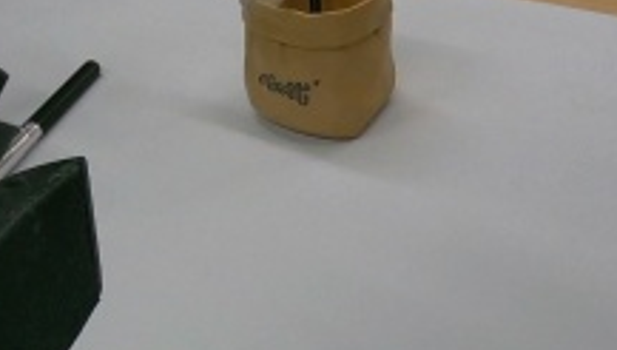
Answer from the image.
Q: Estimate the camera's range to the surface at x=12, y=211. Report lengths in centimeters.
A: 7.4 cm
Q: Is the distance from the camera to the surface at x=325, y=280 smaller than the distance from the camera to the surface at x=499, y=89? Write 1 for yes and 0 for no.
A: 1
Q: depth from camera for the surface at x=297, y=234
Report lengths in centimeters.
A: 28.6 cm
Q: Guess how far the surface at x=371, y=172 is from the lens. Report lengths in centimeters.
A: 31.3 cm
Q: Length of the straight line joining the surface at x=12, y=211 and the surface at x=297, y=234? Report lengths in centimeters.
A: 21.6 cm
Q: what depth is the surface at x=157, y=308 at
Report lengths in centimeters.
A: 26.4 cm
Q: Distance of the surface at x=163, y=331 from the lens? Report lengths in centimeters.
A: 25.5 cm
